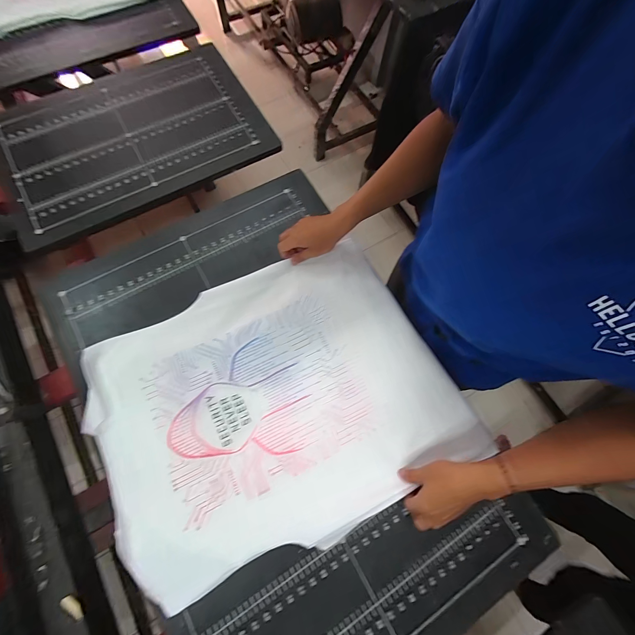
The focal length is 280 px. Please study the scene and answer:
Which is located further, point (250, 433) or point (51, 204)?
point (51, 204)

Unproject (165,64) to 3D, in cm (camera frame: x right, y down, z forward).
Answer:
(-40.1, -67.0, 73.5)

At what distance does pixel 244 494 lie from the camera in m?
0.453

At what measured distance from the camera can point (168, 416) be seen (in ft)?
1.583

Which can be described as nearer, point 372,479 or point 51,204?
point 372,479

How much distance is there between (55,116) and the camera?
0.680 meters

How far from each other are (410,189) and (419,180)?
0.061ft

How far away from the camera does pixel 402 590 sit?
44.1cm

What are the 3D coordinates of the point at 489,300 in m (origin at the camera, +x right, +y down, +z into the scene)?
(0.197, -0.019, 0.319)

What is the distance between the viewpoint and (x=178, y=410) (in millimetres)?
485

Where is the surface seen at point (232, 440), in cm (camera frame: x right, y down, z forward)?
(-14.7, 21.3, 48.1)

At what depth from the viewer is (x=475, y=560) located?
0.454 m

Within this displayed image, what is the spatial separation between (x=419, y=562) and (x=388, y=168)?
0.649m

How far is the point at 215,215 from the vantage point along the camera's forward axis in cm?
61.0

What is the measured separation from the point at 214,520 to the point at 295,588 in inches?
6.43

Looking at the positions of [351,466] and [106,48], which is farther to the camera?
[106,48]

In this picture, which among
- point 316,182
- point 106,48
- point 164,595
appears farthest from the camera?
point 316,182

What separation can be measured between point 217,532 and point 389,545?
29.5 centimetres

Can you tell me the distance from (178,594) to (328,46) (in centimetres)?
252.9

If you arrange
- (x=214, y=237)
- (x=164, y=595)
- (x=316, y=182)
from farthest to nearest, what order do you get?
(x=316, y=182), (x=214, y=237), (x=164, y=595)

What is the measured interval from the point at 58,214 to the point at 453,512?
3.072 ft

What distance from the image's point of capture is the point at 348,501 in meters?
0.446

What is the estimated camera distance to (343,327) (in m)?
0.533
